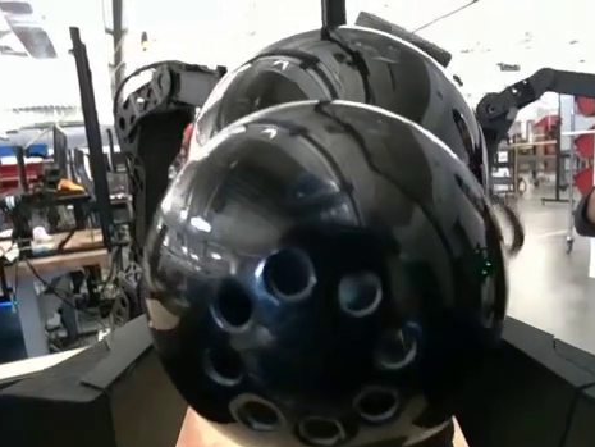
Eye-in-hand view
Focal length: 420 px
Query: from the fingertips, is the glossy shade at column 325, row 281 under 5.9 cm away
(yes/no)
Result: yes
